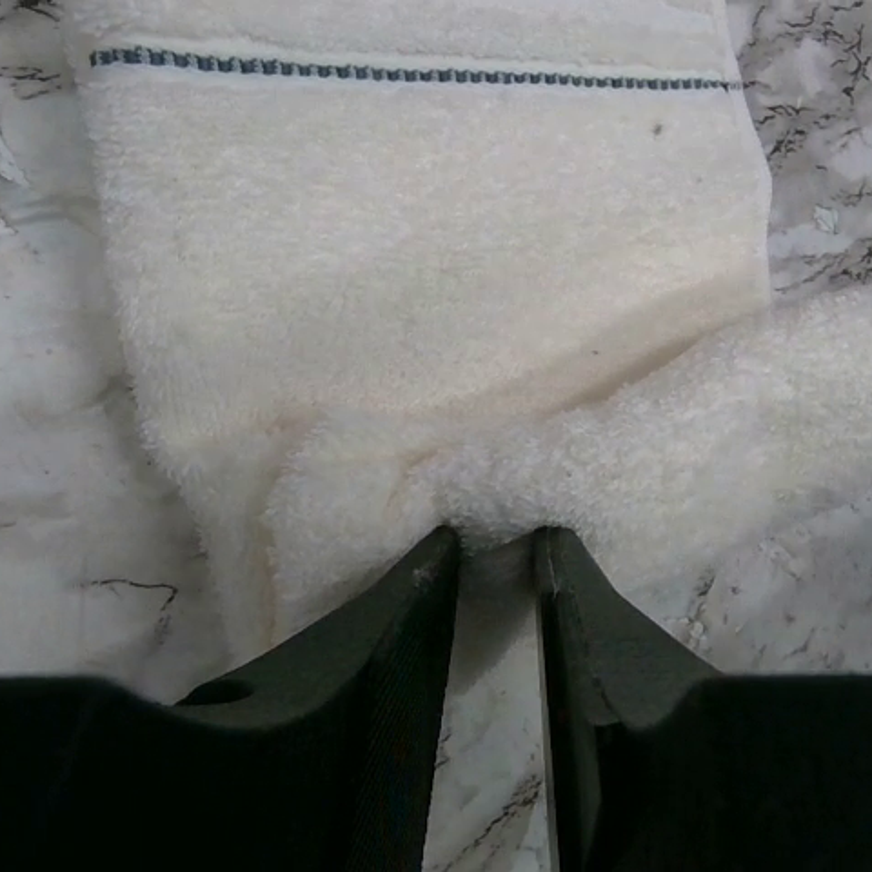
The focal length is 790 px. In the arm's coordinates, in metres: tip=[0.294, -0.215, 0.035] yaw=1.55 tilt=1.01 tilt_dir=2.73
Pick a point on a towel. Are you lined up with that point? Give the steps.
Towel: pixel (458, 331)
Going straight down, the gripper lands at: (474, 540)
Gap right in the picture ≈ 0.001 m
Gap up in the picture ≈ 0.042 m
Picture right, in the arm's axes = (cos(yaw), sin(yaw)) = (cos(1.55), sin(1.55)) = (0.021, 1.000)
Picture up, in the arm's axes = (-sin(yaw), cos(yaw)) = (-1.000, 0.021)
Move = gap right × picture right + gap up × picture up = 0.001 × (0.021, 1.000) + 0.042 × (-1.000, 0.021) = (-0.042, 0.002) m
New position = tip + move = (0.294, -0.215) + (-0.042, 0.002) = (0.252, -0.213) m
Distance to move = √((-0.042)² + 0.002²) = 0.042 m
Lined up (within 0.02 m)? 0.042 ≥ 0.02, so no
